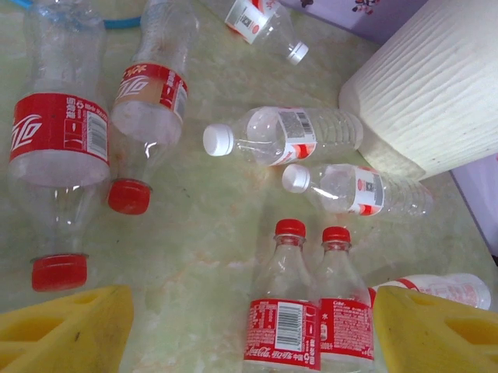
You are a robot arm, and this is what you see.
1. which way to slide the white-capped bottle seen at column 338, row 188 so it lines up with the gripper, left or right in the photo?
left
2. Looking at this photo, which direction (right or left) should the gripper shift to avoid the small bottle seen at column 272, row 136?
left
